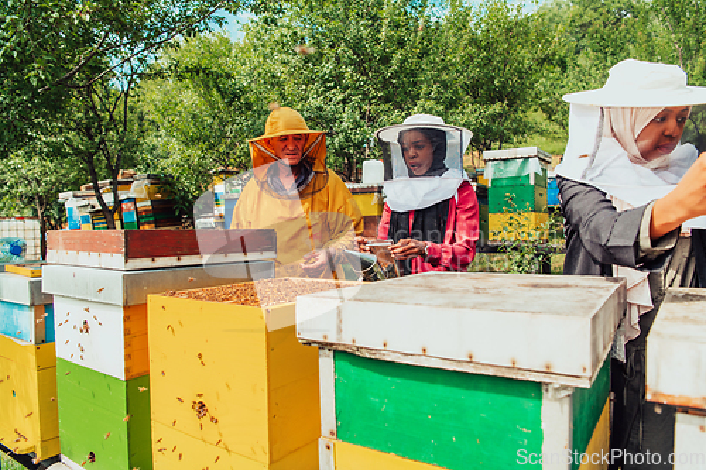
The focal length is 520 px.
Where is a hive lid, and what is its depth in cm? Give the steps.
Position in the image: (475, 323)
Edge pixels: (297, 318), (616, 326)
Apparent span = sqrt((616 - 297)^2 + (326 - 318)^2) = 319 px
Actual span ≈ 49.2 cm
Distance from the camera = focal length * actual span / apparent span = 520 * 49.2 / 319 = 80.2 cm
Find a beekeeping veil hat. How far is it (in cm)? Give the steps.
Position in the image: (437, 174)
Edge pixels: (393, 209), (448, 124)
Apparent span = sqrt((448 - 393)^2 + (209 - 124)^2) = 101 px
Actual span ≈ 41.7 cm
Distance from the camera = focal length * actual span / apparent span = 520 * 41.7 / 101 = 214.7 cm
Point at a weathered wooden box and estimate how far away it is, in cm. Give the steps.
Position in the image: (157, 249)
Edge pixels: (47, 249), (276, 243)
Apparent span = sqrt((276 - 47)^2 + (249 - 243)^2) = 229 px
Actual span ≈ 64.1 cm
Distance from the camera = focal length * actual span / apparent span = 520 * 64.1 / 229 = 145.6 cm
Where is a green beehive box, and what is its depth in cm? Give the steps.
Position in the image: (103, 418)
Edge pixels: (57, 359), (144, 469)
Apparent span = sqrt((144 - 57)^2 + (469 - 359)^2) = 140 px
Actual span ≈ 38.2 cm
Distance from the camera = focal length * actual span / apparent span = 520 * 38.2 / 140 = 141.9 cm
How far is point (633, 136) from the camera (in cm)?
120.1
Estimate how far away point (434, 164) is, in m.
2.176
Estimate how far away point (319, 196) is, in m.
2.156
